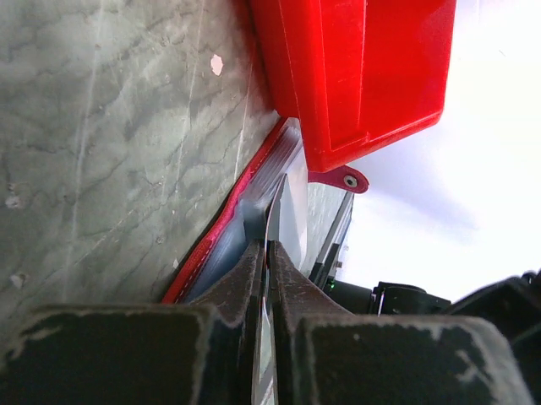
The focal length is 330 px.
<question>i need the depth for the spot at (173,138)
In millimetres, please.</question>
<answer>The camera is 97mm from the spot at (173,138).</answer>
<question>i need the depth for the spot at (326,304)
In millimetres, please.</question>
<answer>The camera is 78mm from the spot at (326,304).</answer>
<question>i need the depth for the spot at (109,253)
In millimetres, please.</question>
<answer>The camera is 81mm from the spot at (109,253).</answer>
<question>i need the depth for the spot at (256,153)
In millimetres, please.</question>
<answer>The camera is 158mm from the spot at (256,153).</answer>
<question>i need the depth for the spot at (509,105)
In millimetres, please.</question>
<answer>The camera is 505mm from the spot at (509,105).</answer>
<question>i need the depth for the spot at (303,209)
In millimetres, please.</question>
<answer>The camera is 205mm from the spot at (303,209).</answer>
